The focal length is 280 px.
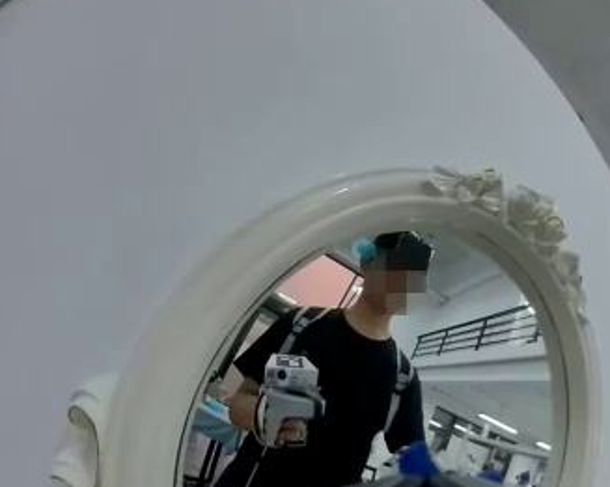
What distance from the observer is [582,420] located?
0.194 meters

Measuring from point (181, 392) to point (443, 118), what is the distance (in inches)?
16.88

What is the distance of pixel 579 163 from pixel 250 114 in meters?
0.676

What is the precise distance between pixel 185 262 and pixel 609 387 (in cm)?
63.0

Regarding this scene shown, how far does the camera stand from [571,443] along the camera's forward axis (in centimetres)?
19.2

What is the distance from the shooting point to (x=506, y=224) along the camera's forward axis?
28.9 cm

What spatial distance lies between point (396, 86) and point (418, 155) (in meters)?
0.126

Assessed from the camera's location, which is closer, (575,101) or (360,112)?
(360,112)

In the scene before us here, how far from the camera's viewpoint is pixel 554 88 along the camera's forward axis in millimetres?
605

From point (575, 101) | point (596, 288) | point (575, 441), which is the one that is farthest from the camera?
point (575, 101)

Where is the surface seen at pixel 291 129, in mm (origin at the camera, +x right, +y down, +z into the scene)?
(-17, -115, 306)

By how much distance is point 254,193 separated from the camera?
0.881ft

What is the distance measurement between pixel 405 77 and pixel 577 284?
0.381 metres

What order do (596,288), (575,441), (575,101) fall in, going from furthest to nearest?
(575,101) > (596,288) > (575,441)

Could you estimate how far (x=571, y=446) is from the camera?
18.9 cm

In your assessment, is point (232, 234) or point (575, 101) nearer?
point (232, 234)

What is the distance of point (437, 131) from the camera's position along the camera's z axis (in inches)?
13.74

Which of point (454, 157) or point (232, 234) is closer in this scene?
point (232, 234)

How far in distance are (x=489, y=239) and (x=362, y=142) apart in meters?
0.193

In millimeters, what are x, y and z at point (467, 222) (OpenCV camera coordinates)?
(182, -33, 298)

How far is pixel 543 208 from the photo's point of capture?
28.0cm

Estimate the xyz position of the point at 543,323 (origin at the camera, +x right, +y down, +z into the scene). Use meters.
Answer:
(0.332, 0.096, 0.291)

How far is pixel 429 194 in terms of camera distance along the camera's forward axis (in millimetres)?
285
